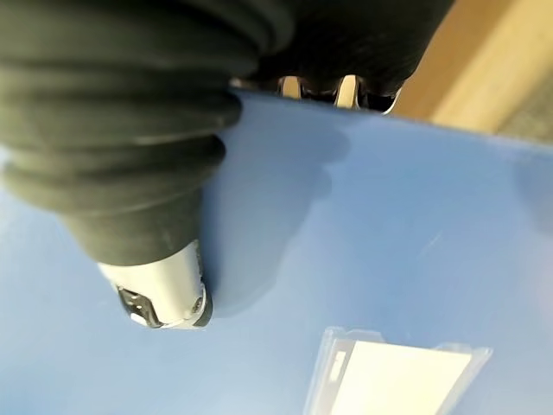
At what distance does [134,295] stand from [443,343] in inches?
4.04

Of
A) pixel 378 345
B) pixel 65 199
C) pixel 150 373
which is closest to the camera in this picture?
pixel 65 199

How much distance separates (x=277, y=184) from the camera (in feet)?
0.255

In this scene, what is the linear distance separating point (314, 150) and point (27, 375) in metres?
0.173

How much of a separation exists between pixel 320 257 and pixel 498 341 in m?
0.073

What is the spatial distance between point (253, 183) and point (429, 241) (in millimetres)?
56

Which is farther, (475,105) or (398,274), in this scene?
(475,105)

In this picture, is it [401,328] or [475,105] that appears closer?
[401,328]

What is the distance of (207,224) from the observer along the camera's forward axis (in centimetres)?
8.2

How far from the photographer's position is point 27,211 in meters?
0.088

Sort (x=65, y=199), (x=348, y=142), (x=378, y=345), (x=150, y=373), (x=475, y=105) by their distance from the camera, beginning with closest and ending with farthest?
(x=65, y=199)
(x=348, y=142)
(x=378, y=345)
(x=150, y=373)
(x=475, y=105)

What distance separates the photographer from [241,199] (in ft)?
0.260

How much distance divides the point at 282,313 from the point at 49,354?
100 mm

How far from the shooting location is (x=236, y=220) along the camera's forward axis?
8.1 cm

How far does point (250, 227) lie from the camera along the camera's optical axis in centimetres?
8.2

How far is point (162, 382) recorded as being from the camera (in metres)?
0.136

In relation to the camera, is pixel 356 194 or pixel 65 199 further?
pixel 356 194

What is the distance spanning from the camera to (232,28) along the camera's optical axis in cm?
4.6

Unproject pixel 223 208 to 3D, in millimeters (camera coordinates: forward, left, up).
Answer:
(80, 12, 4)

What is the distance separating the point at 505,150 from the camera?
7.6cm

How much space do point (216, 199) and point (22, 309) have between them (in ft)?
0.250

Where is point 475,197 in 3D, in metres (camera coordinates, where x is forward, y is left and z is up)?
(0.080, -0.062, 0.007)

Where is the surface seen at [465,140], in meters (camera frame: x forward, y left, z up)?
(0.076, -0.056, 0.022)
